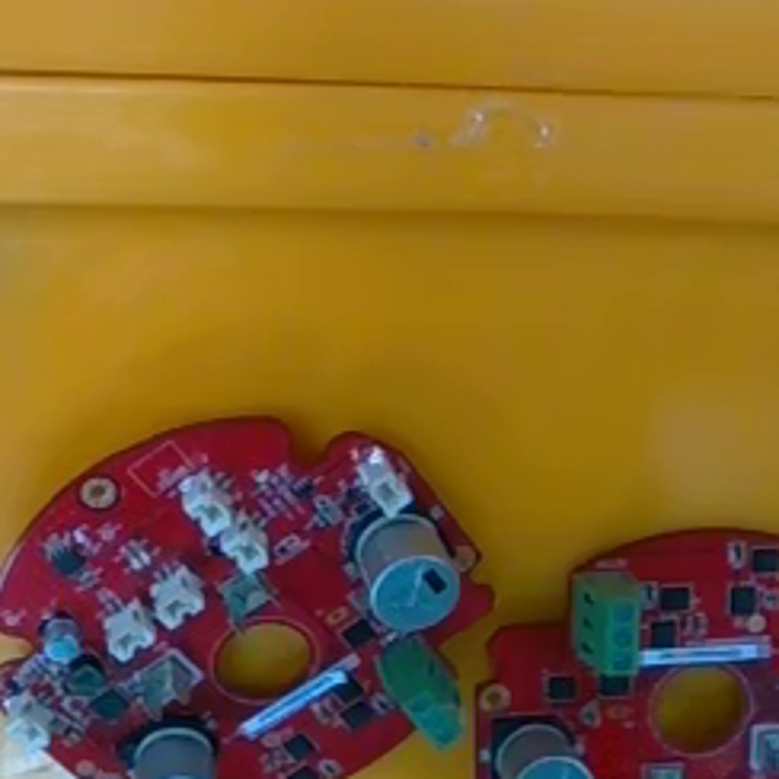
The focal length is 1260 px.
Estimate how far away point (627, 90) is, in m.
0.150
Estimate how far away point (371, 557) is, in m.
0.221
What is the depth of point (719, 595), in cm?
24.6
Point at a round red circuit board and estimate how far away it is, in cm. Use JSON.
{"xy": [145, 582], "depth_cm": 22.9}
